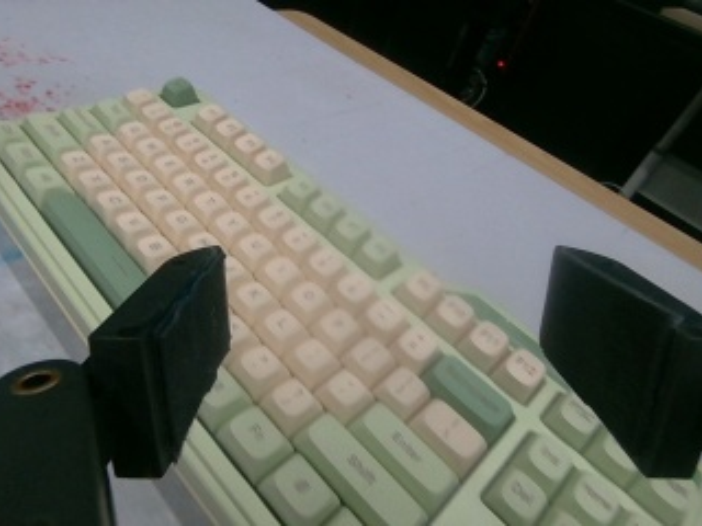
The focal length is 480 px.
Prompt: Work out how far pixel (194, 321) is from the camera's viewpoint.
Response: 8.0 cm

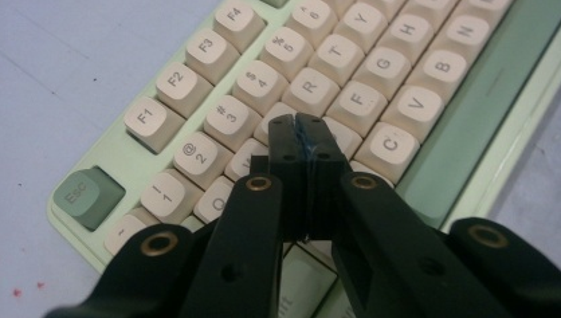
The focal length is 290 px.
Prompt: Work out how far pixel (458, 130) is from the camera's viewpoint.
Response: 10.3 cm

